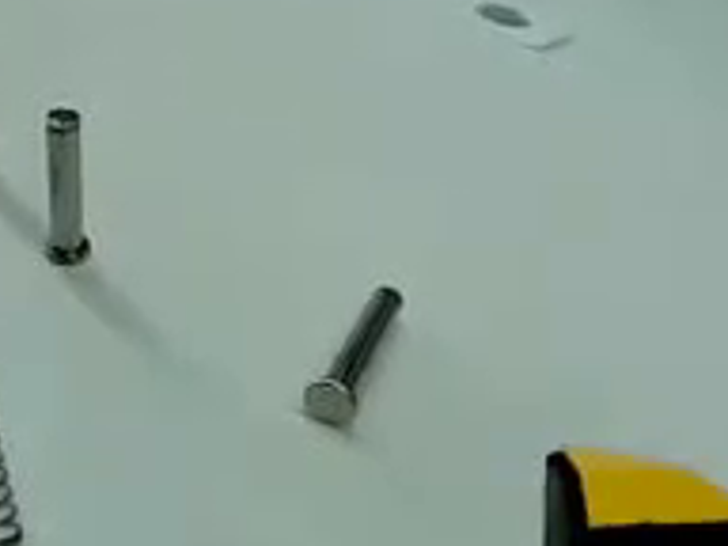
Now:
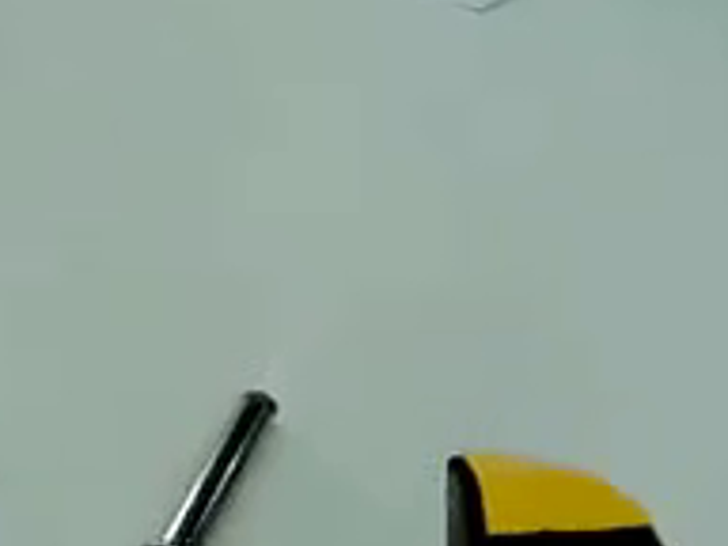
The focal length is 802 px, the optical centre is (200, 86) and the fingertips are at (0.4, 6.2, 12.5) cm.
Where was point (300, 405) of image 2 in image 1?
[419, 310]
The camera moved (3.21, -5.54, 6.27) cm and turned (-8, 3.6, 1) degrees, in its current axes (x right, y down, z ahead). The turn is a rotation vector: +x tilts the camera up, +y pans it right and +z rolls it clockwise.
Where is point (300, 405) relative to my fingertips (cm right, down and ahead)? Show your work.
Same point in image 1: (419, 310)
Lens distortion: large, but it mostly cancels out here
Without the rotation = (419, 310) rotated by (8, -3.6, -1) degrees = (363, 187)
Disparity in y = 187 - 405 = -218 px
Pixels from centre = 187 - 86 = 101 px
Depth = (focal length · move down - pixels from centre · move ahead) / disparity = (802 · (-5.54) - 101 · 6.27) / (-218) = (-4443.08 - 633.27) / (-218) = -5076.35 / (-218) = 23.3 cm
Right of the camera ≈ 3.1 cm
Down from the camera ≈ 9.9 cm
Offset = (right, down, depth) - fingertips = (3.1, 9.9, 23.3) - (0.4, 6.2, 12.5) = (2.7, 3.7, 10.8) cm
Is that point where the fingertips would close? no
